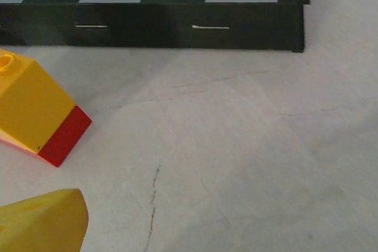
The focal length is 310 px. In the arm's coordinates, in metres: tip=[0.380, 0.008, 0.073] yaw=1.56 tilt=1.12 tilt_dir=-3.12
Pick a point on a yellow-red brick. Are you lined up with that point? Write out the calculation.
Yellow-red brick: at (28, 108)
Spot straight below the gripper: (250, 246)
Offset right in the image ≈ -0.101 m
Offset up in the image ≈ 0.052 m
Image right, in the arm's axes = (cos(yaw), sin(yaw)) = (cos(1.56), sin(1.56)) = (0.011, 1.000)
Image up, in the arm's axes = (-sin(yaw), cos(yaw)) = (-1.000, 0.011)
Move = offset right · image right + offset up · image up = -0.101 · (0.011, 1.000) + 0.052 · (-1.000, 0.011) = (-0.053, -0.100) m
Goal = tip + move = (0.380, 0.008) + (-0.053, -0.100) = (0.327, -0.092) m
Length of the move = √((-0.053)² + (-0.100)²) = 0.113 m
Lined up (within 0.02 m)? 0.113 ≥ 0.02, so no
